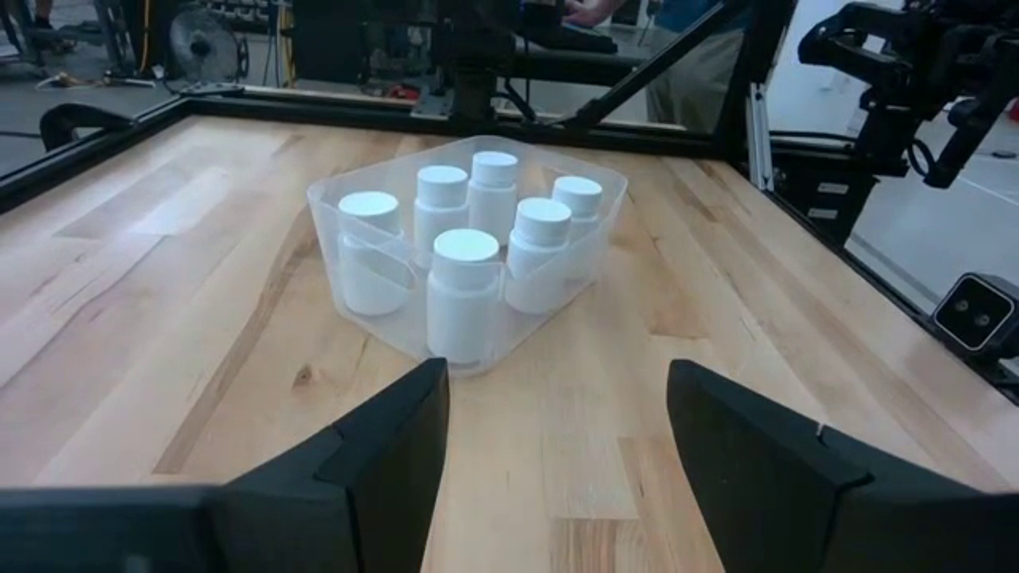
> What's the range from the camera to the round cap at (543, 214)?
33.0 centimetres
> would the round cap at (543, 214) be more than 1.5 centimetres across
yes
